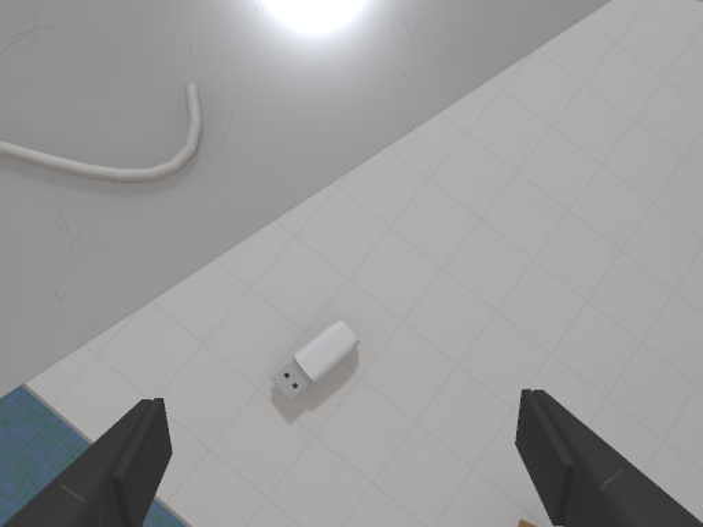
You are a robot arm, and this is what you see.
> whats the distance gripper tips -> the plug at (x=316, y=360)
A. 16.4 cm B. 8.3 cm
B
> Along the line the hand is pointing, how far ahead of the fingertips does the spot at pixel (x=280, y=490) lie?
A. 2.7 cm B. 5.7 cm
B
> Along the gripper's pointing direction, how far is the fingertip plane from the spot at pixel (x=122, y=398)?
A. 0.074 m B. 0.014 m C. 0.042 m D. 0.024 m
A
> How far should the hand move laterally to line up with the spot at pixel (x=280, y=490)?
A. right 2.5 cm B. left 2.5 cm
B
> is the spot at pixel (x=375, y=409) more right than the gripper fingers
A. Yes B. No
A
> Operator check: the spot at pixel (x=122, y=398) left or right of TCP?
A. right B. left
B
